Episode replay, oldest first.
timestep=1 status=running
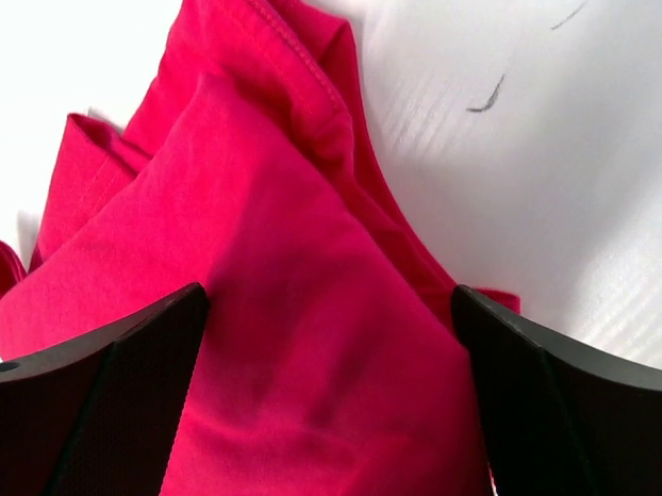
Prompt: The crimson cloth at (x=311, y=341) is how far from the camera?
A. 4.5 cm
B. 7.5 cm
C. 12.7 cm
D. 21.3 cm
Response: C

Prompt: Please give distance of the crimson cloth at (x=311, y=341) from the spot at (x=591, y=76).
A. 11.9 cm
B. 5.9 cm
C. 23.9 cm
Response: A

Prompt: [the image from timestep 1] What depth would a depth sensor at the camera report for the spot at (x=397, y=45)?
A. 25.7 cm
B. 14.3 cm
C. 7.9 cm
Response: B

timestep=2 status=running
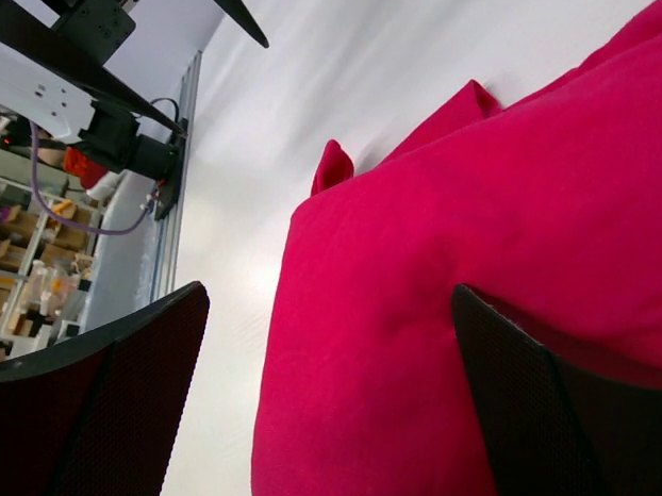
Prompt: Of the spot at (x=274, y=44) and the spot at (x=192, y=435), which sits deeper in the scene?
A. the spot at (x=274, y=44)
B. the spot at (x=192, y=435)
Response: A

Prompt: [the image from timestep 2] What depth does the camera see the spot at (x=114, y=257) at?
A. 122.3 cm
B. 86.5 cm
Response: B

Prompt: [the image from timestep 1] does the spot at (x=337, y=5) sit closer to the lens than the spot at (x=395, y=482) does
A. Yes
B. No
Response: B

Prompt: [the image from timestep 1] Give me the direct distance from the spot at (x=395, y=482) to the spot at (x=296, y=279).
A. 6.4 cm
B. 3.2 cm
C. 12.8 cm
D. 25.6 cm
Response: A

